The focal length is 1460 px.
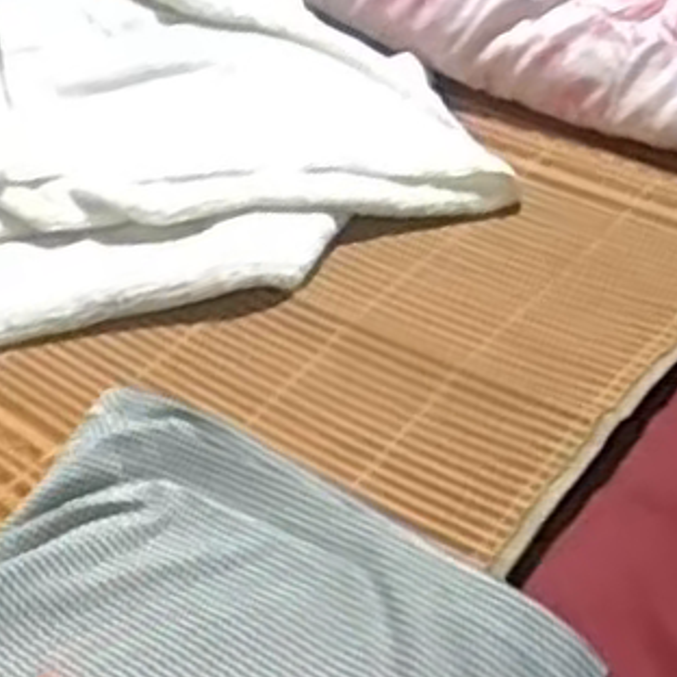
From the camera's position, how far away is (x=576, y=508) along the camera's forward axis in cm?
62.7

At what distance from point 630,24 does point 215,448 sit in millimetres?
340

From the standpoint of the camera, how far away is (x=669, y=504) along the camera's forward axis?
63.2cm

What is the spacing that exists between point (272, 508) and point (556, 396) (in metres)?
0.137

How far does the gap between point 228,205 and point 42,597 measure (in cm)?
25.0

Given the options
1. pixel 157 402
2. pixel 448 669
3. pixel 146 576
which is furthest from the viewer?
pixel 157 402

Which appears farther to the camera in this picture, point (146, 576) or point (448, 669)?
point (146, 576)

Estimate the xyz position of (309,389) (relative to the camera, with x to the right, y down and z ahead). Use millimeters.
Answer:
(-14, 24, 707)

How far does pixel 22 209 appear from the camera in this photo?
0.797m

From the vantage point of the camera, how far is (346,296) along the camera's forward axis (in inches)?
29.76

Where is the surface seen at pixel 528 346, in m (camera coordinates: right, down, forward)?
(0.091, 0.003, 0.703)

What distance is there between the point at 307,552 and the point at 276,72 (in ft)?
1.102

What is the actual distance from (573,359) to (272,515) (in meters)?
0.159

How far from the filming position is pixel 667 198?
0.785 metres

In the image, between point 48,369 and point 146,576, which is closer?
point 146,576

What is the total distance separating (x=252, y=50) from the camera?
86.6 cm

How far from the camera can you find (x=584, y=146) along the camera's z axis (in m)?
0.831

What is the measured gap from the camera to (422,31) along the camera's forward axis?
870 millimetres

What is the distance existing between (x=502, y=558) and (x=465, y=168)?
0.280 m

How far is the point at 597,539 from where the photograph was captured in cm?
61.9

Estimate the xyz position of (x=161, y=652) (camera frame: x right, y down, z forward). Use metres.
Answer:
(-0.071, 0.124, 0.608)

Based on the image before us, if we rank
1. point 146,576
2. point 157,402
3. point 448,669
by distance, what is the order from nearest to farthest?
1. point 448,669
2. point 146,576
3. point 157,402
